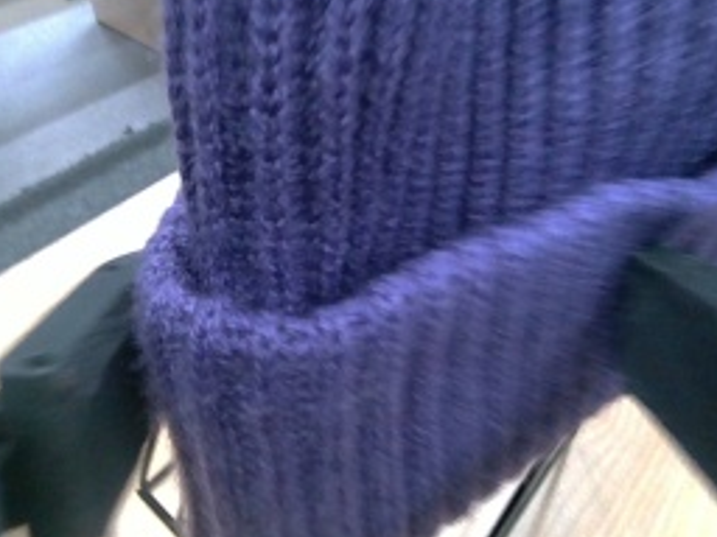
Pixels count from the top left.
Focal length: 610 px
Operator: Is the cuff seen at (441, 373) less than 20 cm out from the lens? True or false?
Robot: true
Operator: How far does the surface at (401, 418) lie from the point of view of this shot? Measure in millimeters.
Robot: 80 mm
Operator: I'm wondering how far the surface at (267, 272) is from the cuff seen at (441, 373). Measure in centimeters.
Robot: 2.7 cm
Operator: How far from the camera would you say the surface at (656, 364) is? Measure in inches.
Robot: 3.3 in
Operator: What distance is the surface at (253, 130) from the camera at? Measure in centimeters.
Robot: 7.6 cm
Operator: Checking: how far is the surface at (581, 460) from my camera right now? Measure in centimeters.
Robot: 35.4 cm
